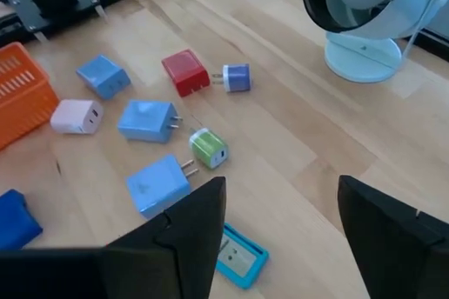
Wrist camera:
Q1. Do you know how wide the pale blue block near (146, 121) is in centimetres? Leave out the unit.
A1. 6.4

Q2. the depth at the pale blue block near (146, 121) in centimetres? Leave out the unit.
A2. 33.4

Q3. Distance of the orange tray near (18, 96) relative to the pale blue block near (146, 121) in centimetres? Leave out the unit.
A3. 15.2

